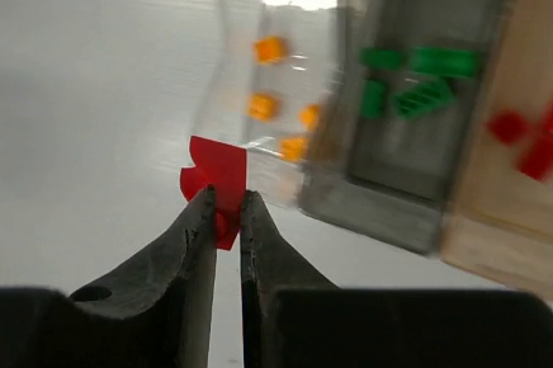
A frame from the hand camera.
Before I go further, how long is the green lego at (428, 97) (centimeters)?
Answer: 3.5 cm or so.
